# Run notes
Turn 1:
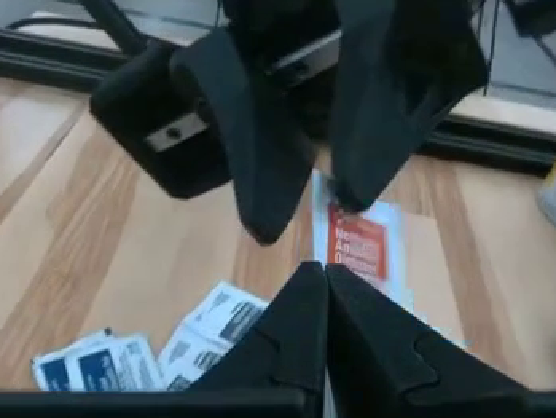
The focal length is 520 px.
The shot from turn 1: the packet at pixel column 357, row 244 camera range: 11.8 cm
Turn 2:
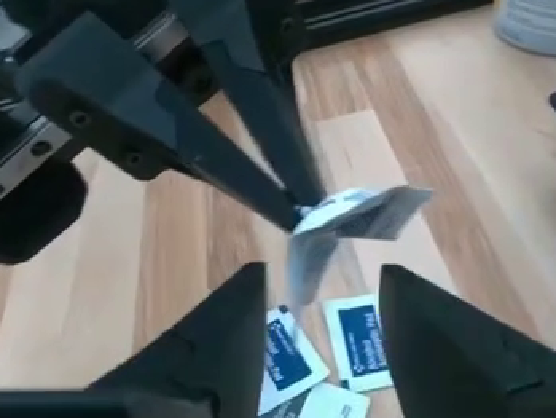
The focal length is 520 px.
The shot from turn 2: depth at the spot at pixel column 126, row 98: 12.7 cm
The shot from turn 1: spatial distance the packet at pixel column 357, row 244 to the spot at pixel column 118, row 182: 36.4 cm
